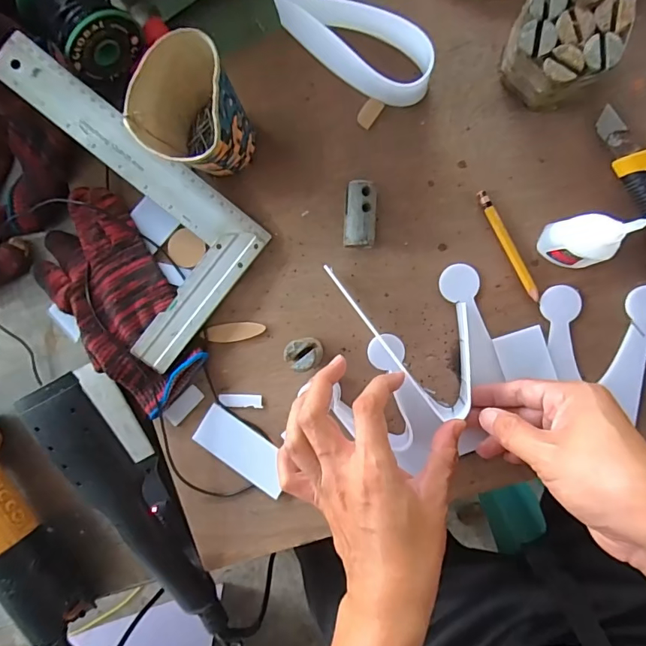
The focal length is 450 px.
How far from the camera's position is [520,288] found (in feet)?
1.202

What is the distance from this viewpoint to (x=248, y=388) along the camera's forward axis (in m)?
0.399

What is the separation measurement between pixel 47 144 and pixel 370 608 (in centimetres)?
43.5

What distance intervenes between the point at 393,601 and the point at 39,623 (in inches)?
12.77

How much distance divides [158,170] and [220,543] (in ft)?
1.079

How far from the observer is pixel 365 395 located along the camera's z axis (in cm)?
31.0

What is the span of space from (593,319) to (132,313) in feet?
1.267

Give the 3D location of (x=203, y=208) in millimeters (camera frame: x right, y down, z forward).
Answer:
(-100, -96, 380)

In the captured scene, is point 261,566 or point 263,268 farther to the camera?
point 261,566

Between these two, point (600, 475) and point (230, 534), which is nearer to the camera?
point (600, 475)

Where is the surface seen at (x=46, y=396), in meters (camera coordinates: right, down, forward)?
(-0.214, 0.057, 0.350)

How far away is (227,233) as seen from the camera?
0.377m

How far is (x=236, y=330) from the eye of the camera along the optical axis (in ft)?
1.293

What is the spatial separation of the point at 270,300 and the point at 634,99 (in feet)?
1.065

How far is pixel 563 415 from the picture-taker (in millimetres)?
296

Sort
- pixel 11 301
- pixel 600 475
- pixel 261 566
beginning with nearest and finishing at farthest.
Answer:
pixel 600 475, pixel 11 301, pixel 261 566

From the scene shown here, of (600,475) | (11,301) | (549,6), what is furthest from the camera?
(11,301)

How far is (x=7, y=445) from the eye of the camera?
1.476 ft

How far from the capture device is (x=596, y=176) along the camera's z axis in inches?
13.92

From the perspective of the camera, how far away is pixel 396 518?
28.4cm

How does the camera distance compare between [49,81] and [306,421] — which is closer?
[306,421]

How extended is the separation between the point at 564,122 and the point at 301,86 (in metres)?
0.213

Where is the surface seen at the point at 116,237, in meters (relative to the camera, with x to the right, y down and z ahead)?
(-0.180, -0.074, 0.394)
